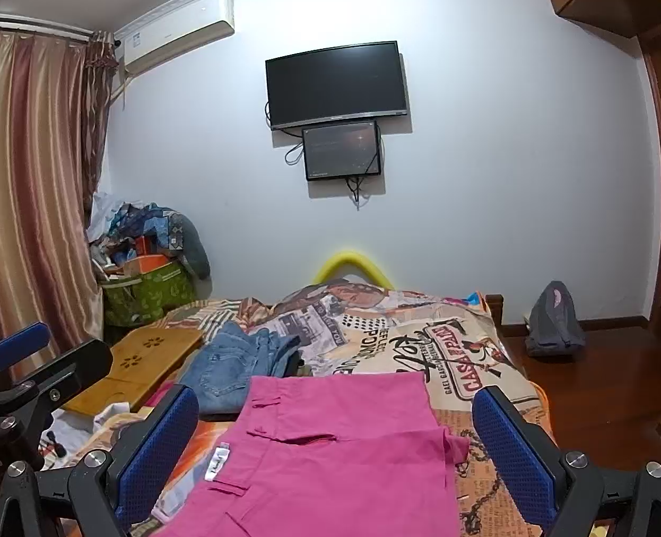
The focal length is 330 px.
the surface at (364, 353) camera distance	766 mm
the surface at (132, 349) camera distance	936 mm
measured depth of the surface at (446, 37)	1394 mm
the surface at (187, 425) distance from the surface at (446, 37)	1987 mm
range delta the surface at (354, 325) minus the surface at (187, 425)	779 mm
depth of the surface at (297, 129)	1689 mm
the surface at (57, 273) depth (from camera)	1374 mm
dist the surface at (354, 325) to the surface at (132, 349)	742 mm
